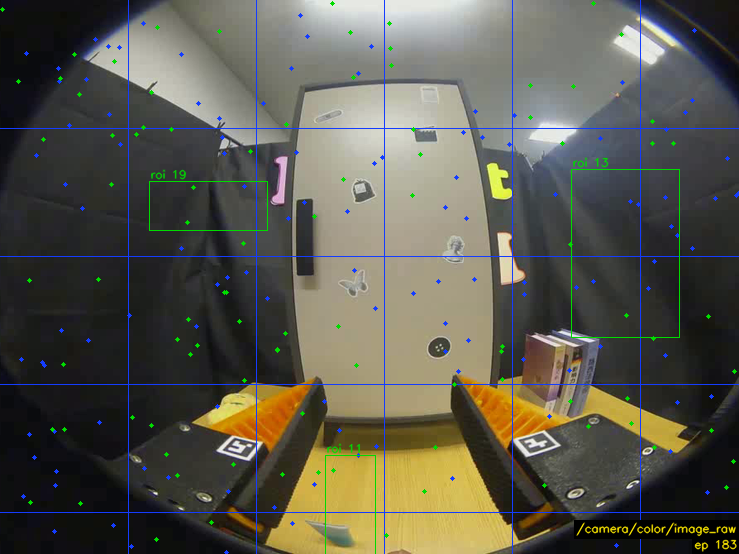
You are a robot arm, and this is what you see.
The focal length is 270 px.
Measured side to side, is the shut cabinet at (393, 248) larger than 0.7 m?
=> No
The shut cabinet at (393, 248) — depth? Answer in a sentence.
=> I'd estimate 0.435 m.
